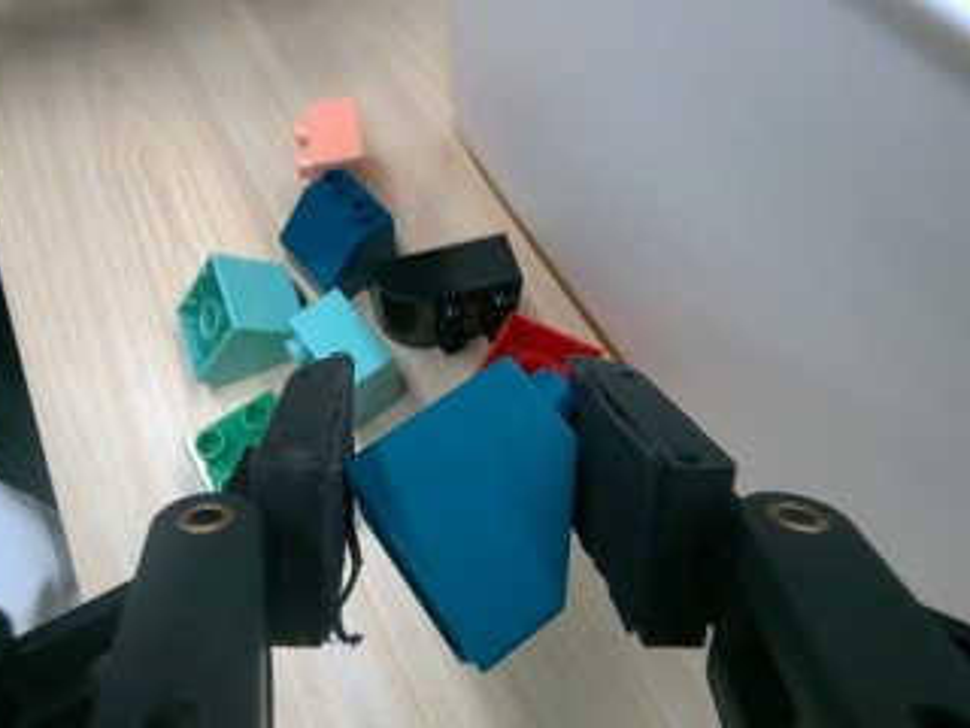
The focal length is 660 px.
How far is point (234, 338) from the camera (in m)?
0.207
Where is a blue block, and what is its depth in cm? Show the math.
Location: (462, 477)
Edge pixels: (424, 409), (559, 611)
Span in pixels = √((559 - 424)² + (611 - 409)²) = 243 px
Actual span ≈ 3.2 cm
Distance = focal length · actual span / span in pixels = 660 · 3.2 / 243 = 8.7 cm
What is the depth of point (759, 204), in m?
0.123
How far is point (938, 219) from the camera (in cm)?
9.2
